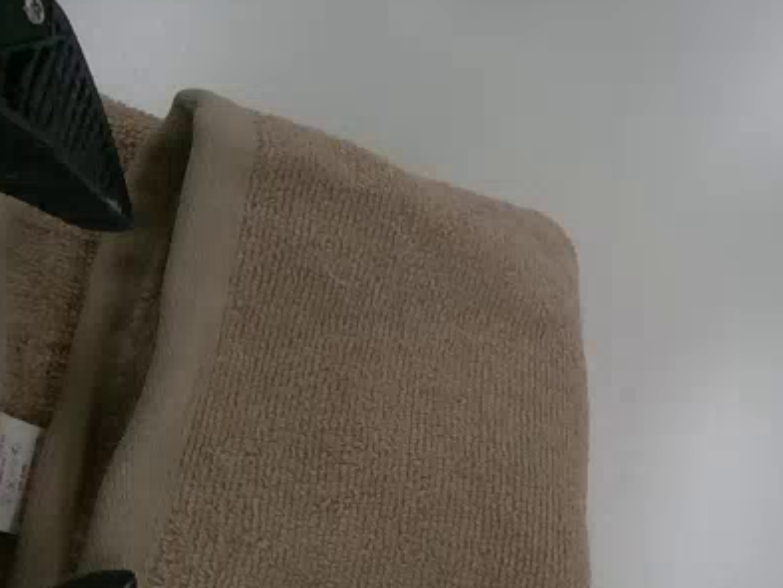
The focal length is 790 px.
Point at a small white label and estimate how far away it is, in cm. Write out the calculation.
Location: (14, 469)
Opposite edges: (7, 533), (20, 420)
Apparent span = √((20 − 7)² + (533 − 420)²) = 114 px
Physical span ≈ 2.9 cm
Depth = focal length × physical span / apparent span = 790 × 2.9 / 114 = 20.1 cm
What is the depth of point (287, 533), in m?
0.20
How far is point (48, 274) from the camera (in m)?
0.21
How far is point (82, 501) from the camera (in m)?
0.20
